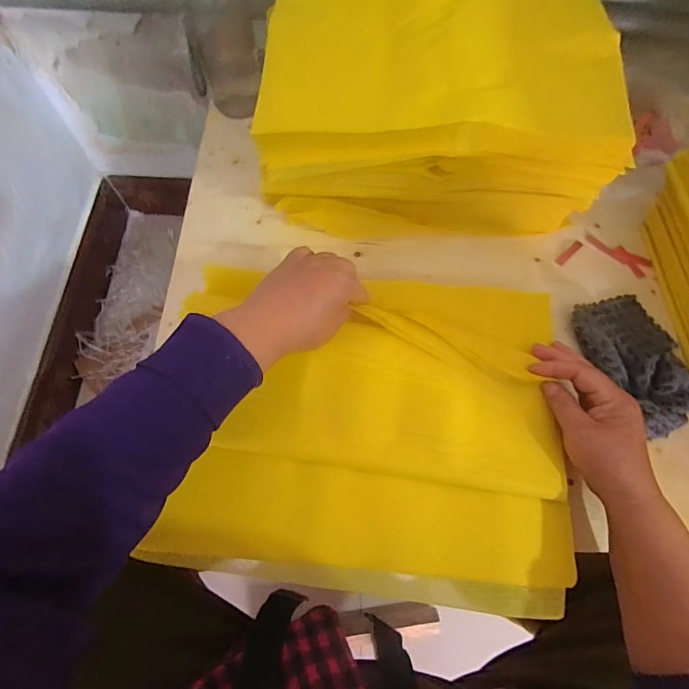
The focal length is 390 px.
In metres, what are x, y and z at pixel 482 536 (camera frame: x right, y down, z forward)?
(0.116, 0.161, 0.325)

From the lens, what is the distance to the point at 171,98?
0.71 metres

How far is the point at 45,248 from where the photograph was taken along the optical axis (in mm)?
724

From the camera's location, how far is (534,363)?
1.203ft

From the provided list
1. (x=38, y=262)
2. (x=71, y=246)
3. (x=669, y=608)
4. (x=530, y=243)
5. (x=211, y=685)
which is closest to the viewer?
(x=669, y=608)

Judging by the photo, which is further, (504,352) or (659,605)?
(504,352)

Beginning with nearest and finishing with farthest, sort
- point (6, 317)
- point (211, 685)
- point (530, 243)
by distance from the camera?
point (211, 685), point (530, 243), point (6, 317)

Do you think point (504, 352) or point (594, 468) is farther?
point (504, 352)

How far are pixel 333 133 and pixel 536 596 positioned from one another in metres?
0.43

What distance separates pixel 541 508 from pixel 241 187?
1.601ft

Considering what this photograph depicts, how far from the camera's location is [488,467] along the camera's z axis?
13.42 inches

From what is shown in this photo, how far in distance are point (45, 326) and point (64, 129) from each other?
1.297ft

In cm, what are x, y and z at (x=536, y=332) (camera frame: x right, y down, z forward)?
(19.3, -1.2, 39.1)

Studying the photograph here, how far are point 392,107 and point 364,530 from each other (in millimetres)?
380

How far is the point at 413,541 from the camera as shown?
1.066 feet

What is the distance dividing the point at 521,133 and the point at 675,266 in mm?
249

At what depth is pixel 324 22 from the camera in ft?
1.31

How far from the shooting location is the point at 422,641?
66.2 cm

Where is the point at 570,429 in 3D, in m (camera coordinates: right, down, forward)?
(0.194, 0.073, 0.332)

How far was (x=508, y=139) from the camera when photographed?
348 mm

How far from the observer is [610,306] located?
438 millimetres

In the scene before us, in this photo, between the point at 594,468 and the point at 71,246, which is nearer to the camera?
the point at 594,468

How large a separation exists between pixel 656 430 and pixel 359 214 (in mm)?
387
